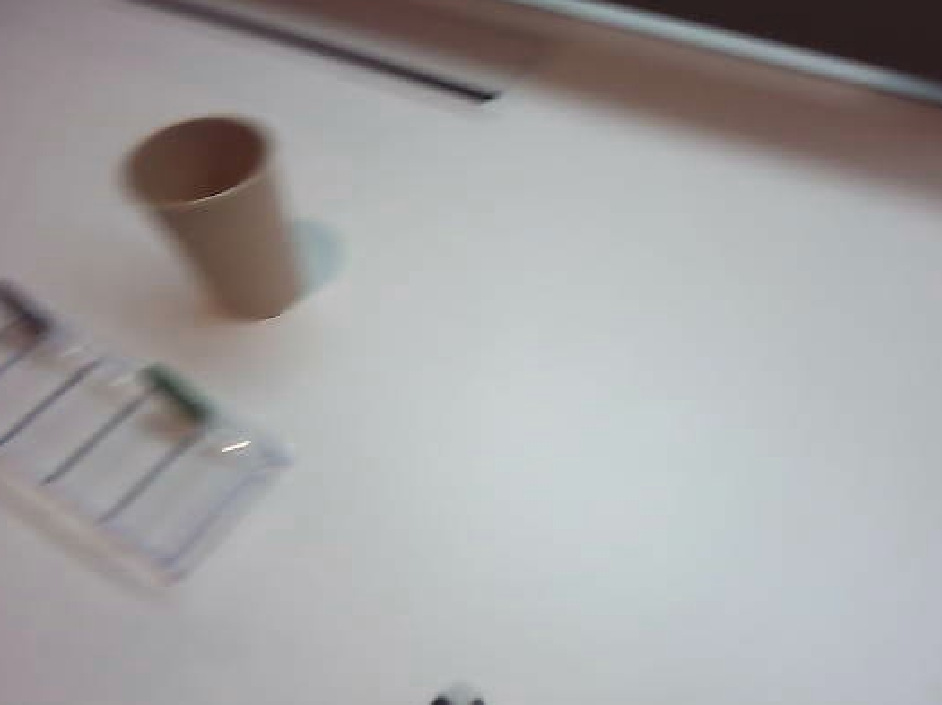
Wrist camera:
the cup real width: 62 mm.
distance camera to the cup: 443 mm.
